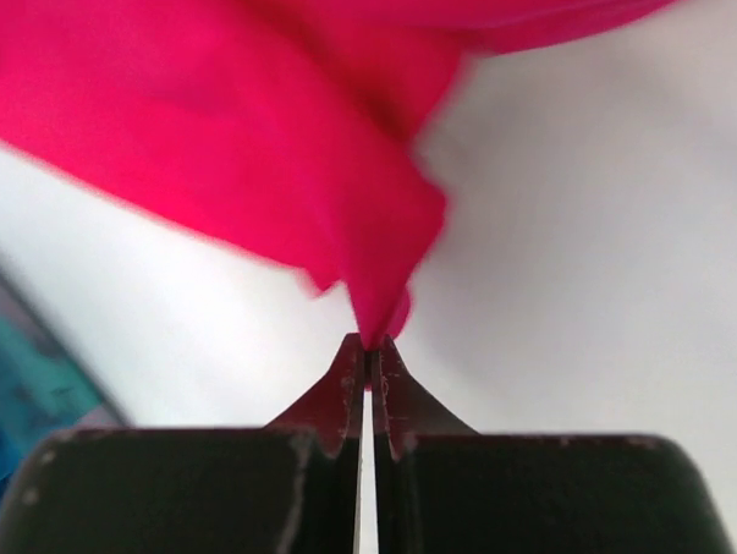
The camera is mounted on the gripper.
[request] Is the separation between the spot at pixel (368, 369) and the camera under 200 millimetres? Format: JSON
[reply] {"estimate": true}
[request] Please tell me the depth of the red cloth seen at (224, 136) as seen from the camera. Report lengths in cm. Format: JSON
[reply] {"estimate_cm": 19.4}
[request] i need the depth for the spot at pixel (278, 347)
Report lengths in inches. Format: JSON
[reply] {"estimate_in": 9.7}
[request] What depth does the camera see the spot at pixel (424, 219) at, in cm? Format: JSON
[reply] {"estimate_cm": 15.4}
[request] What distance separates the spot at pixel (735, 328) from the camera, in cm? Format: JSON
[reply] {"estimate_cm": 12.5}
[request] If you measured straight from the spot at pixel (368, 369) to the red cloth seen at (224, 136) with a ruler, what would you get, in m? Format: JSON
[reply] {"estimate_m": 0.129}
